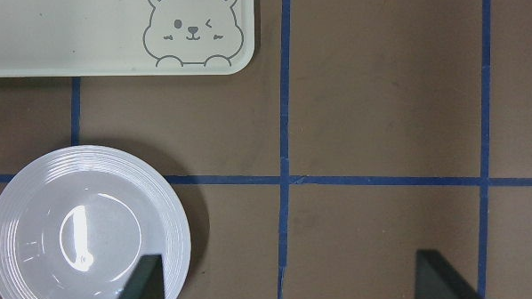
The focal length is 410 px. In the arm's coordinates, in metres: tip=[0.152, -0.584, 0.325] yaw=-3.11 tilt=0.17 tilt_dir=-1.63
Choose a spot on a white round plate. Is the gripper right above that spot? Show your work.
White round plate: at (79, 214)
Where the gripper would land: (263, 176)
Offset right in the image ≈ -0.214 m
Offset up in the image ≈ -0.039 m
Image right, in the arm's axes = (cos(yaw), sin(yaw)) = (cos(-3.11), sin(-3.11)) = (-1.000, -0.032)
Image up, in the arm's axes = (-sin(yaw), cos(yaw)) = (0.032, -1.000)
Move = offset right × image right + offset up × image up = -0.214 × (-1.000, -0.032) + (-0.039) × (0.032, -1.000) = (0.213, 0.046) m
New position = tip + move = (0.152, -0.584) + (0.213, 0.046) = (0.365, -0.538) m
Length of the move = √(0.213² + 0.046²) = 0.218 m
Lined up (within 0.02 m)? 0.218 ≥ 0.02, so no
